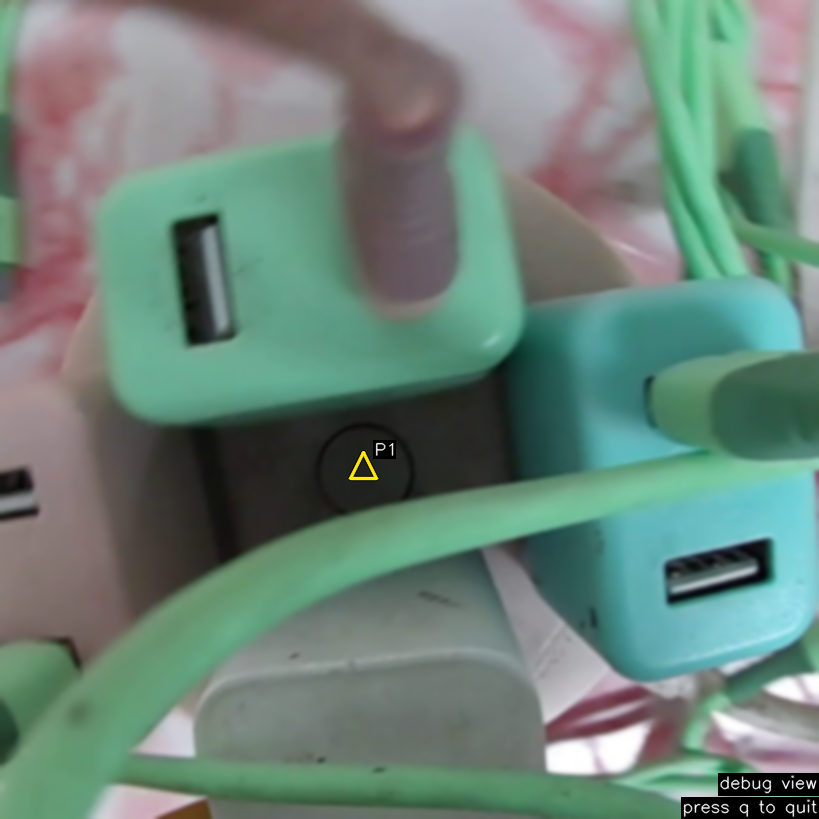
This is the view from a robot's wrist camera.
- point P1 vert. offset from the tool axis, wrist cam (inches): 1.1 up
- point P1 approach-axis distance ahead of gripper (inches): 1.4
